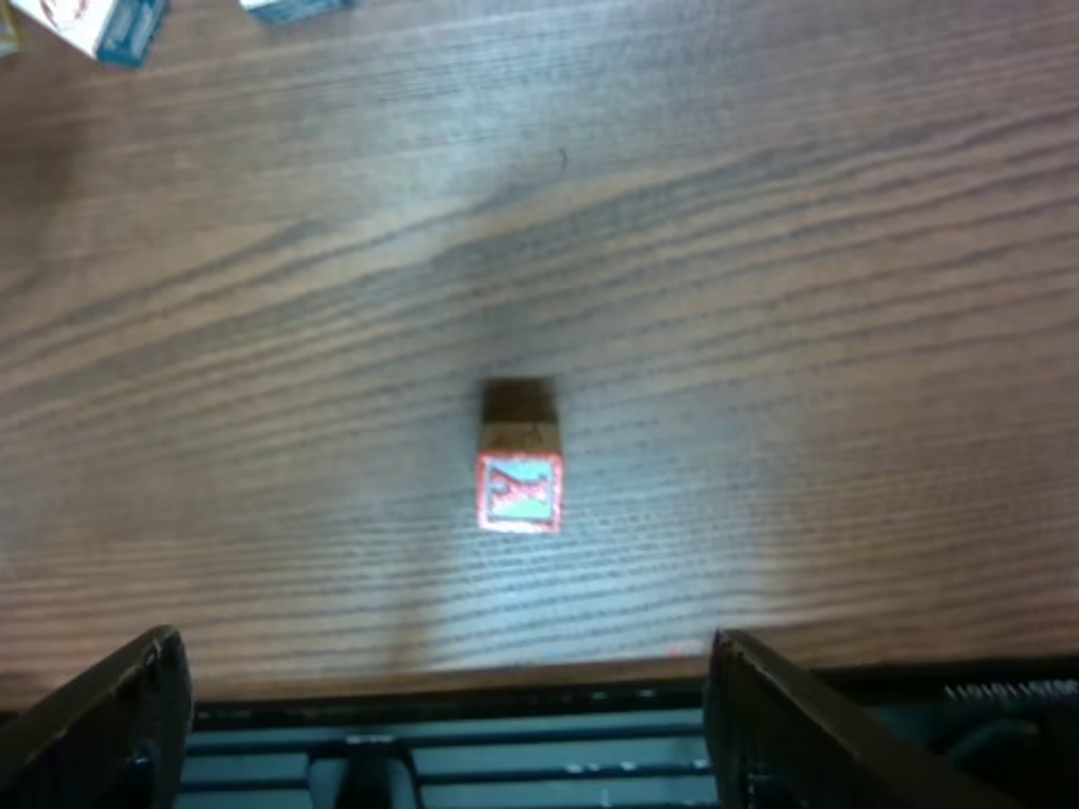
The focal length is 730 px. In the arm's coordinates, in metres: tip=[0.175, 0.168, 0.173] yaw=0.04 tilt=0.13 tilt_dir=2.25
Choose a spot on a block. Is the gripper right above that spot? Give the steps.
Block: at (522, 459)
Spot straight below the gripper: (485, 338)
Error right in the picture ~ 0.015 m
Error up in the picture ~ -0.035 m
Picture right, in the arm's axes = (cos(yaw), sin(yaw)) = (cos(0.04), sin(0.04)) = (0.999, 0.040)
Picture up, in the arm's axes = (-sin(yaw), cos(yaw)) = (-0.040, 0.999)
Move = error right * picture right + error up * picture up = 0.015 * (0.999, 0.040) + (-0.035) * (-0.040, 0.999) = (0.016, -0.034) m
New position = tip + move = (0.175, 0.168) + (0.016, -0.034) = (0.191, 0.134) m
Distance to move = sqrt(0.016**2 + (-0.034)**2) = 0.038 m
Lined up (within 0.02 m)? 0.038 >= 0.02, so no
